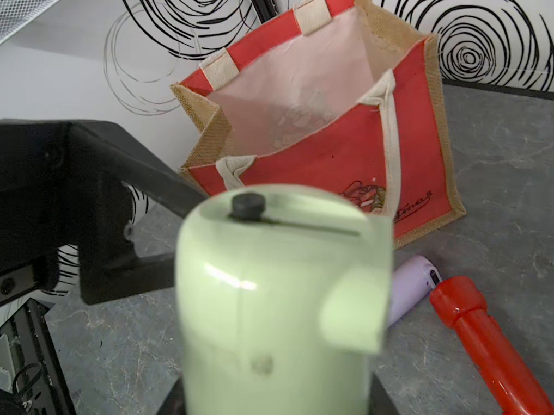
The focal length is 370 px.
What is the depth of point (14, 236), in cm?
13.1
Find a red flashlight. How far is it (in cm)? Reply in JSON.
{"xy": [456, 299], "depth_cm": 34.8}
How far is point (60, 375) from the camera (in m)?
0.550
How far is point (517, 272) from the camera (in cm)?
38.0
